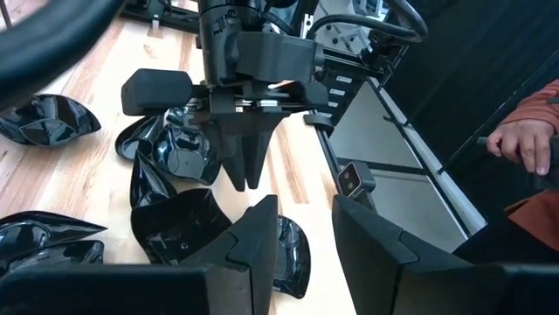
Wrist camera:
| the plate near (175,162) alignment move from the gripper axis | left: 14cm and down: 7cm |
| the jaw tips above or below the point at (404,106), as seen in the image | below |
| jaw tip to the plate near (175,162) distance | 28cm |
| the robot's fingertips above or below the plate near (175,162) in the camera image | below |
